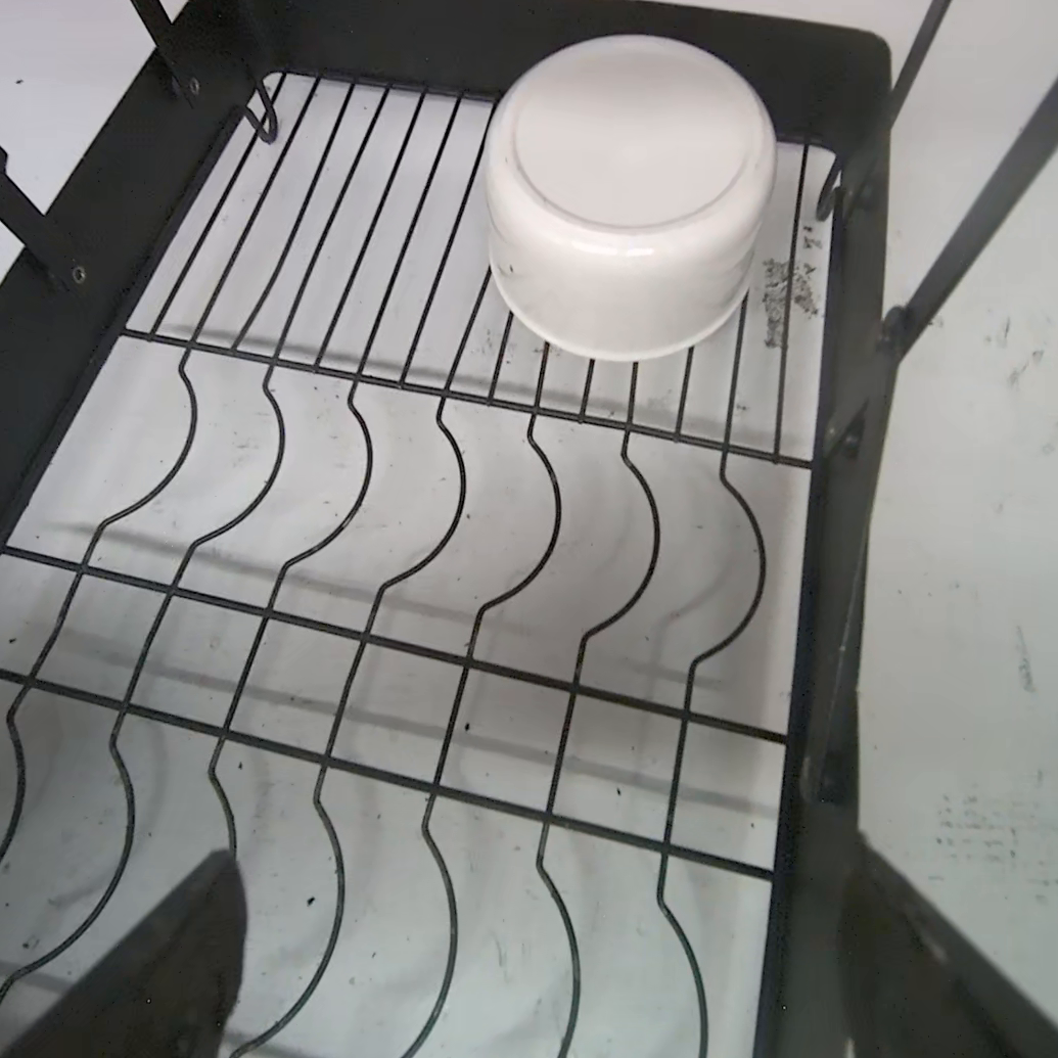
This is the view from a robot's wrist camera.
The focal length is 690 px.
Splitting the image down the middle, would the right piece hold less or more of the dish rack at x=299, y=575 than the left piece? less
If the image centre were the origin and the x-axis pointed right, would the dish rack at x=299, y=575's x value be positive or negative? negative
